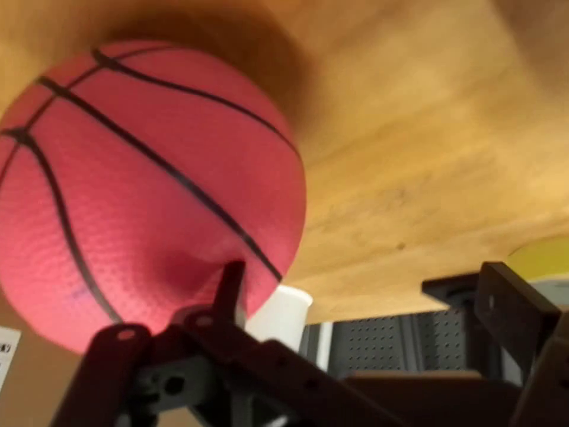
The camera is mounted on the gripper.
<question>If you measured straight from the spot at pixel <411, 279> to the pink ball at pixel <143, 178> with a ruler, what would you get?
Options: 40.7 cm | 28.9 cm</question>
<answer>28.9 cm</answer>
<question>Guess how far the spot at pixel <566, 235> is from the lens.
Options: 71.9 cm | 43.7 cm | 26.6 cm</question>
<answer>26.6 cm</answer>
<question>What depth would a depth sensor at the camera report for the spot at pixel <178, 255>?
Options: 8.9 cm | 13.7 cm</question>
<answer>13.7 cm</answer>
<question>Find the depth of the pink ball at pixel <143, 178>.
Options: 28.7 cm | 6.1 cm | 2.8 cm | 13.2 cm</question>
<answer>13.2 cm</answer>
